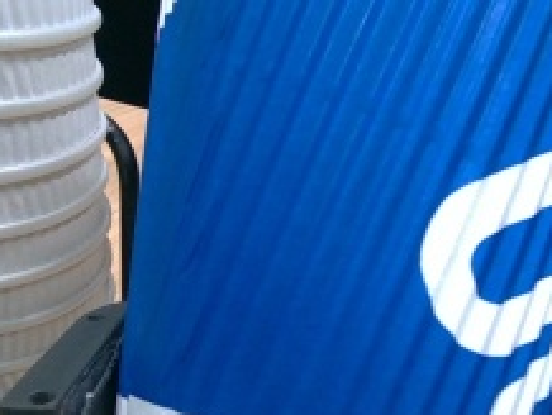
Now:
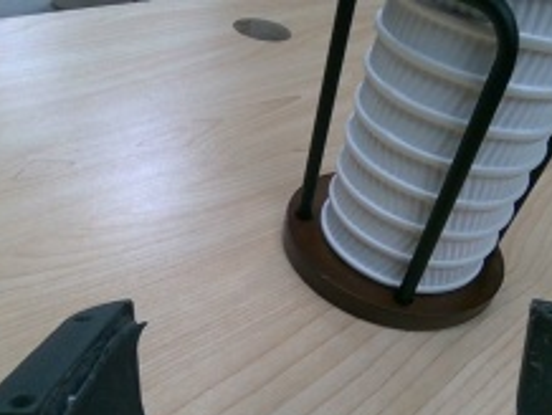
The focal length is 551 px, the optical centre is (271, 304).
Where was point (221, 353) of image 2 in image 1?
out of view
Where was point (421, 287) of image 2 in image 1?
out of view
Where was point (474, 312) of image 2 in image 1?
out of view
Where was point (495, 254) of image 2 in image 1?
hidden
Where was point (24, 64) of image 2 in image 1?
out of view
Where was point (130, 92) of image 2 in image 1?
out of view
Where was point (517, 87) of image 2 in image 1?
out of view
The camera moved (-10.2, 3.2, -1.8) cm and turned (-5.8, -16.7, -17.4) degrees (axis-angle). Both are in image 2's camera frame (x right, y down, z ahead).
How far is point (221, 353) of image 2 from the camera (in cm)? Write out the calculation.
In image 1: out of view, so can't triangulate
Estimated depth ≈ 21.1 cm
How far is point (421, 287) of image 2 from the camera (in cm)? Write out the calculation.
In image 1: out of view, so can't triangulate
Estimated depth ≈ 23.3 cm
